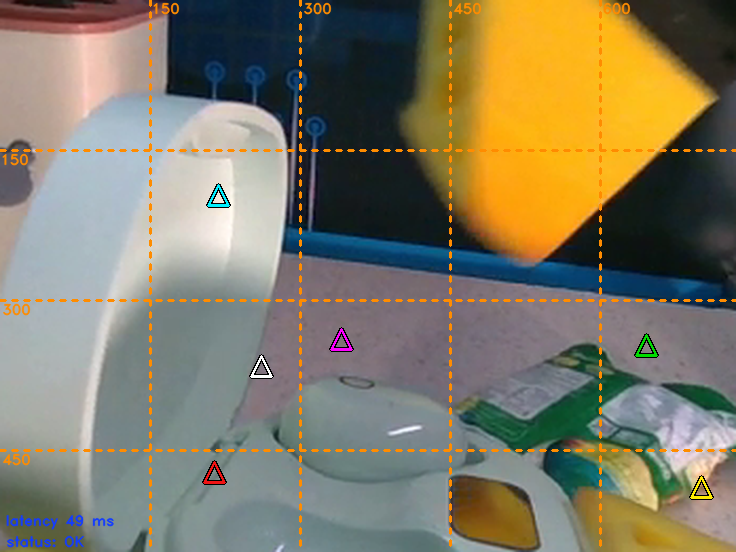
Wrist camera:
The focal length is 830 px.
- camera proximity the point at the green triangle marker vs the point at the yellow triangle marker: the point at the yellow triangle marker
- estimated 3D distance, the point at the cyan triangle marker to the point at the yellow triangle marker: 411 millimeters
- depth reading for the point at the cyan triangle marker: 90 millimeters
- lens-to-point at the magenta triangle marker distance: 554 millimeters
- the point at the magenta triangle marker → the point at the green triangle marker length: 213 millimeters
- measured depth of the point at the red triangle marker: 78 millimeters
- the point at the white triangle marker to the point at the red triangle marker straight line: 441 millimeters
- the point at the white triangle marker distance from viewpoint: 514 millimeters
